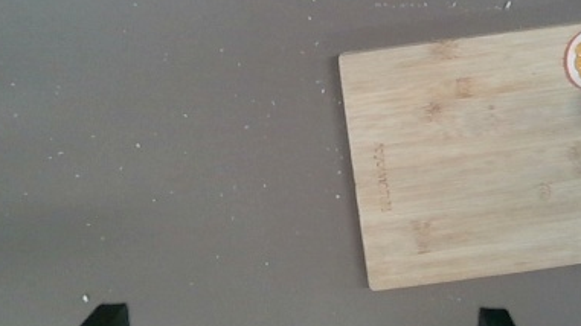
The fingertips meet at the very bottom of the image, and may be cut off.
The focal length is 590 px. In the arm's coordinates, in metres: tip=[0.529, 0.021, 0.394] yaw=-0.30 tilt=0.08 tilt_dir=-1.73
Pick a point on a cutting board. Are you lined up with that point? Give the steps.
Cutting board: pixel (478, 177)
Where the gripper would land: (327, 88)
Offset right in the image: about 0.141 m
Offset up in the image: about -0.085 m
Image right, in the arm's axes = (cos(yaw), sin(yaw)) = (cos(-0.30), sin(-0.30)) = (0.955, -0.296)
Image up, in the arm's axes = (-sin(yaw), cos(yaw)) = (0.296, 0.955)
Move = offset right * image right + offset up * image up = 0.141 * (0.955, -0.296) + (-0.085) * (0.296, 0.955) = (0.109, -0.123) m
Target = tip + move = (0.529, 0.021) + (0.109, -0.123) = (0.638, -0.102) m
Distance to move = sqrt(0.109^2 + (-0.123)^2) = 0.164 m
Lined up (within 0.02 m)? 0.164 >= 0.02, so no
